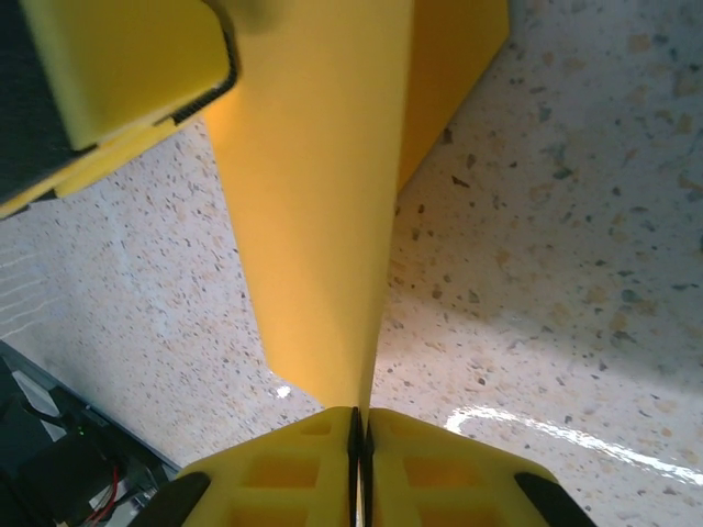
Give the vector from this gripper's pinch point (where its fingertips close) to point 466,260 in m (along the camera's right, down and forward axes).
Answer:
(0.025, -0.036, 0.009)

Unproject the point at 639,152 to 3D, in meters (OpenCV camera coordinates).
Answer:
(0.049, -0.020, 0.073)

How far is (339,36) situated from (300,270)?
0.069 meters

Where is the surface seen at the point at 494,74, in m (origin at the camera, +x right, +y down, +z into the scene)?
(0.027, -0.037, 0.081)

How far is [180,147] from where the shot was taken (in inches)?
5.85

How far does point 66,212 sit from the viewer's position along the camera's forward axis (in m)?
0.235

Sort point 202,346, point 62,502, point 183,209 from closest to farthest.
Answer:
point 183,209
point 202,346
point 62,502

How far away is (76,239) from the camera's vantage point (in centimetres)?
24.4

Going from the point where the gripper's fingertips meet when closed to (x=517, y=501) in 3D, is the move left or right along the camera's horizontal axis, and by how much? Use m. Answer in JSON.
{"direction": "right", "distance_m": 0.020}

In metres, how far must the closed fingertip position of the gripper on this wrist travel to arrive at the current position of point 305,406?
0.087

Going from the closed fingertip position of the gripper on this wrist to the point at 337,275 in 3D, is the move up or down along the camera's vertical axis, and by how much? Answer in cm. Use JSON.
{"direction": "up", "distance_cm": 3.3}

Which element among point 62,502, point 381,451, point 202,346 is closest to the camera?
point 381,451

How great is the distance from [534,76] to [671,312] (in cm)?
5.2

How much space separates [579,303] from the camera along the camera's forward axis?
3.57 inches

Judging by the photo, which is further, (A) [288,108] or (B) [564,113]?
(A) [288,108]

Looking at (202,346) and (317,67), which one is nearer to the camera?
(317,67)

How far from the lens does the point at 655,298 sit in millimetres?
82

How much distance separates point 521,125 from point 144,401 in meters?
0.309

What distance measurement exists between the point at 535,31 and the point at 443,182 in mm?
34

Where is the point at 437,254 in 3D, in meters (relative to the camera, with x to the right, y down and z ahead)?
(0.021, -0.003, 0.106)

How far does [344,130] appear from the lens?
102 millimetres

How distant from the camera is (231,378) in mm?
203

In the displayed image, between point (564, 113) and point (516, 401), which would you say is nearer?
point (564, 113)

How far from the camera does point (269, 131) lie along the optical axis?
0.384ft

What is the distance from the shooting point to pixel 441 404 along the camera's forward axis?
0.421 feet

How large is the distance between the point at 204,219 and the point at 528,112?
0.118m

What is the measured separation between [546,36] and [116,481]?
18.47 inches
